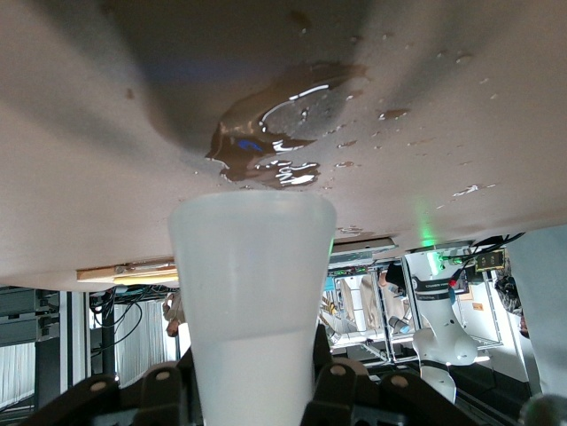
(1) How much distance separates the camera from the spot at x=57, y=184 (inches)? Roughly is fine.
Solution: Maybe 7 inches.
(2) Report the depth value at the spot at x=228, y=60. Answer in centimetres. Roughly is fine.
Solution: Roughly 9 centimetres from the viewpoint.
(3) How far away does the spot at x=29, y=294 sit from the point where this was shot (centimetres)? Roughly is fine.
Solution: That's 73 centimetres.
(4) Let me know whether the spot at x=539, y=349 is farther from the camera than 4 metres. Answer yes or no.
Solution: no
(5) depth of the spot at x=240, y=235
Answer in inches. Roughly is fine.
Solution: About 4 inches.
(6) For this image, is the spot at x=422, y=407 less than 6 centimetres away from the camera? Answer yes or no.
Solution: no
